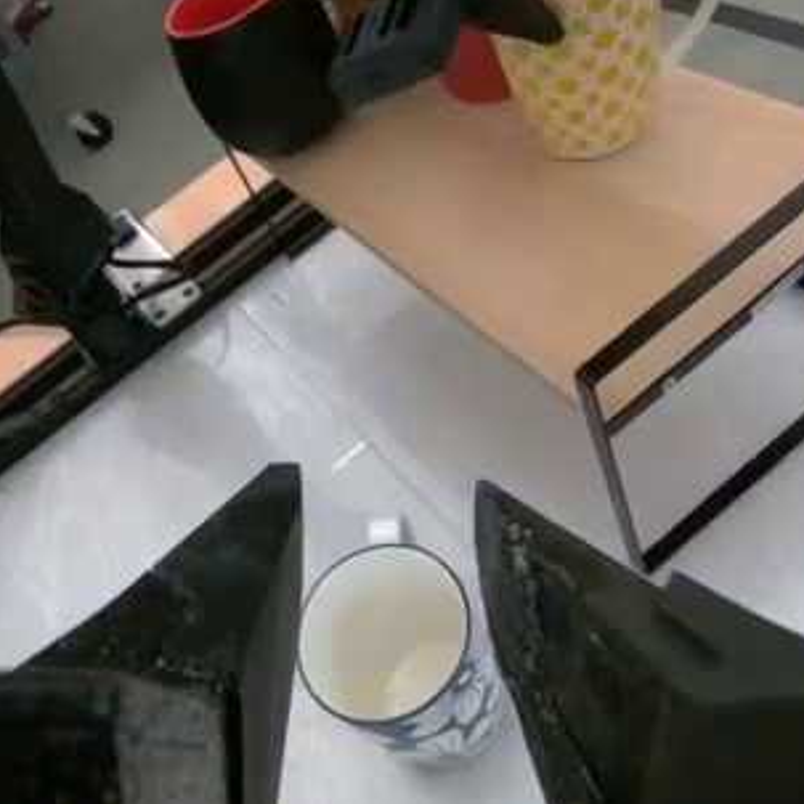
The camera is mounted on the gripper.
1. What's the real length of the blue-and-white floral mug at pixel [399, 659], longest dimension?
0.114 m or so.
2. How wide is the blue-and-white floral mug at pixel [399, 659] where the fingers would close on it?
Roughly 0.076 m.
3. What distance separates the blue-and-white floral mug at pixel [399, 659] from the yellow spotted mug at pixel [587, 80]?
Approximately 0.292 m.
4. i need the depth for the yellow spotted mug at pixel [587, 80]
Around 0.426 m.
